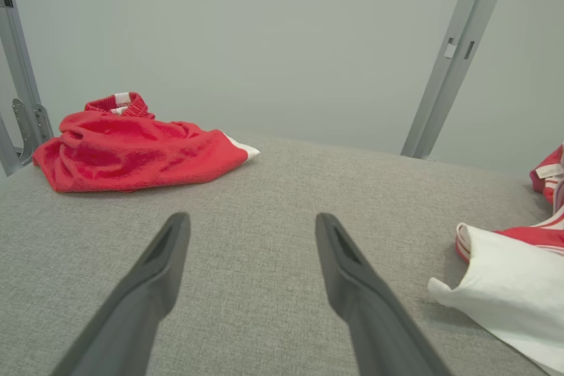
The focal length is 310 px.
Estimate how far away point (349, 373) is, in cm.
18.2
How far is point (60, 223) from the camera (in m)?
0.264
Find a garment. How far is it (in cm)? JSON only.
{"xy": [119, 151], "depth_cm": 28.7}
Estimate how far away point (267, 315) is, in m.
0.207
